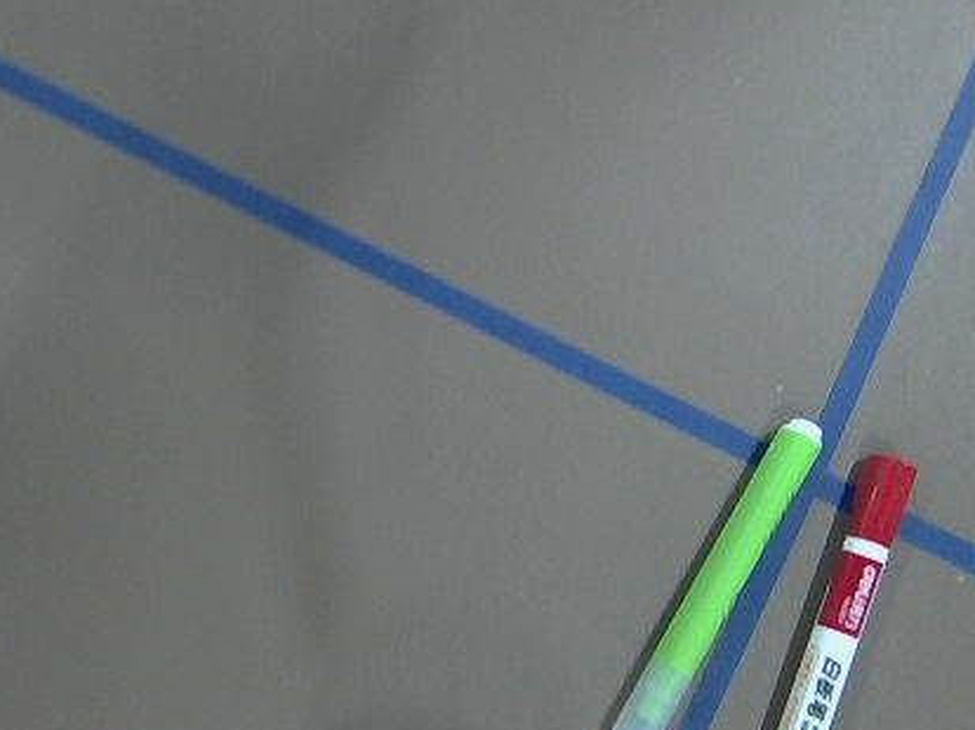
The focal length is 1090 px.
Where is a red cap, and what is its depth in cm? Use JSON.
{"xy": [886, 483], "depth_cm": 38.1}
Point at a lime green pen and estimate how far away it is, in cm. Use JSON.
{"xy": [785, 465], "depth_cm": 38.2}
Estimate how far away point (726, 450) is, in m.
0.39
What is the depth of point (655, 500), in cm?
39.1
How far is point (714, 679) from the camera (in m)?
0.39
